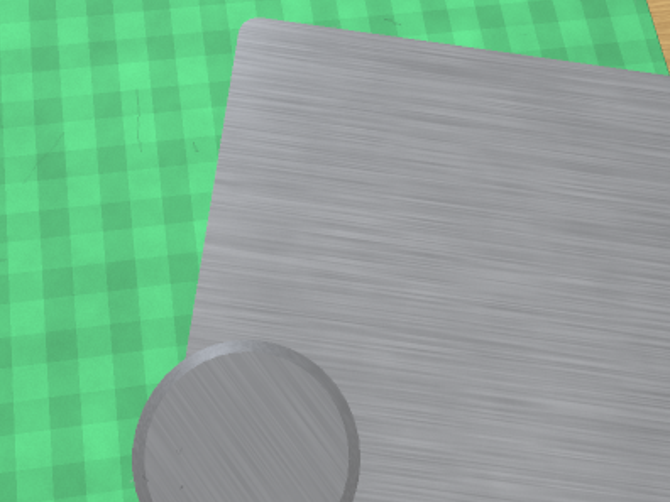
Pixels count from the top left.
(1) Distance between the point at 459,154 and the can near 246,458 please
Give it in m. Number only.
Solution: 0.217
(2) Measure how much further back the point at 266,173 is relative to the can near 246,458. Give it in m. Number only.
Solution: 0.151
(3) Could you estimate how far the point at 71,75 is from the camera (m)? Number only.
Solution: 0.358
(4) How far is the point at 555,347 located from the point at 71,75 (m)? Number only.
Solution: 0.272
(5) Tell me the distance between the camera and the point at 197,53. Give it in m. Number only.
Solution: 0.370
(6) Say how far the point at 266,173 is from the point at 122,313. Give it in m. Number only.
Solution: 0.097
